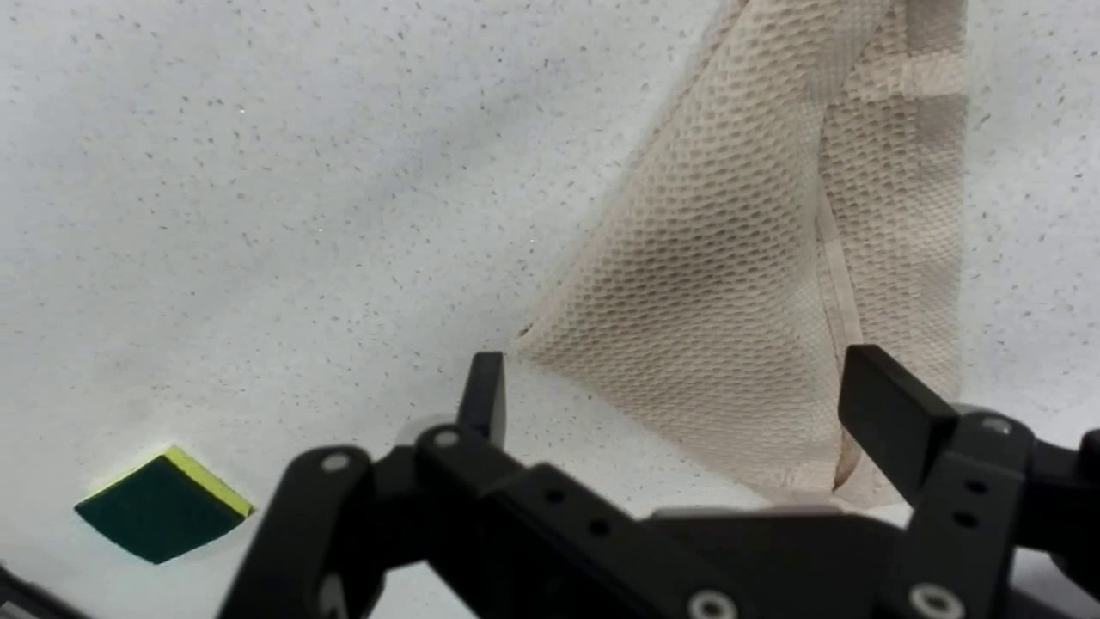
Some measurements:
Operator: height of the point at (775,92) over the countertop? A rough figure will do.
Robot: Roughly 3 cm
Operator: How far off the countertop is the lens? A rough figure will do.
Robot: Roughly 25 cm
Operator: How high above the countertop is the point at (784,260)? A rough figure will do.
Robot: Roughly 3 cm
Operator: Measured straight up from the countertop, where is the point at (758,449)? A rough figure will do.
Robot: Roughly 2 cm
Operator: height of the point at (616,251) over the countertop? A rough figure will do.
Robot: Roughly 4 cm
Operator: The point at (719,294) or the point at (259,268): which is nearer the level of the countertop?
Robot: The point at (259,268)
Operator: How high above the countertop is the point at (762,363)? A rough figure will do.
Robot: Roughly 3 cm
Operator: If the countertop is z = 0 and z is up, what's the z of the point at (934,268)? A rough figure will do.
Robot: Roughly 0 cm
